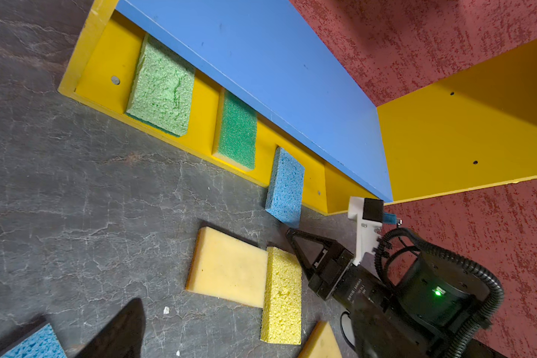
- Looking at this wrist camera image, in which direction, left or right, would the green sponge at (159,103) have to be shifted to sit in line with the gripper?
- right
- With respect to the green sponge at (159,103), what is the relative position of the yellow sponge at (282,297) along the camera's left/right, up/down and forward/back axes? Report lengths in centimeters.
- 16 cm right, 25 cm down and 8 cm forward
